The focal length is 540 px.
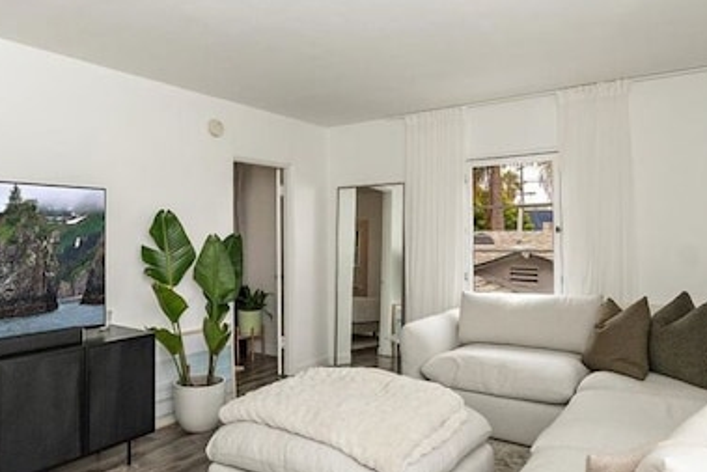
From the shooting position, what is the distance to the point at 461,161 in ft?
16.0

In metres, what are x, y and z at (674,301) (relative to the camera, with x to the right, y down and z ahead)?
(2.08, 0.42, 3.68)

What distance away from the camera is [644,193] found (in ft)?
13.7

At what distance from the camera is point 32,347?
9.09 ft

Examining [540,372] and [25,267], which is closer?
[25,267]

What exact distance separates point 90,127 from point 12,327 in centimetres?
141

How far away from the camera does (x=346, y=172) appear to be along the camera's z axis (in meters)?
5.65

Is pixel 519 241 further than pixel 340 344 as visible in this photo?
No

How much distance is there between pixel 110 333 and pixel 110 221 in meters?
0.79

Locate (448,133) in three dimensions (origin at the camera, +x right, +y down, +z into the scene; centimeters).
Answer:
(84, -93, 491)

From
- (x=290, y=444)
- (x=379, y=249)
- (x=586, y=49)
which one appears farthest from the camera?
(x=379, y=249)

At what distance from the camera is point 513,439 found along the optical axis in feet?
11.8

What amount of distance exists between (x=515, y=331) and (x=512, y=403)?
691 mm

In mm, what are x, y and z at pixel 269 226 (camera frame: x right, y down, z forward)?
(-926, -103, 5735)

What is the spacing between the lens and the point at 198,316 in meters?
4.24

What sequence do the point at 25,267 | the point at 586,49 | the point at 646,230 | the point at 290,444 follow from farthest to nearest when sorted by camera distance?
the point at 646,230, the point at 586,49, the point at 25,267, the point at 290,444

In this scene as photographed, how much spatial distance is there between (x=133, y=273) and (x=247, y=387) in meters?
1.67

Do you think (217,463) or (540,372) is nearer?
(217,463)

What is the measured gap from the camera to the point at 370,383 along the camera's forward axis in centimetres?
263

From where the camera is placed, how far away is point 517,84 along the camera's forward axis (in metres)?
4.25

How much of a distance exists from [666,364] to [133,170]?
367 centimetres

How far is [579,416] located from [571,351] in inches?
52.3

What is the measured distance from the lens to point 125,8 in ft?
8.54
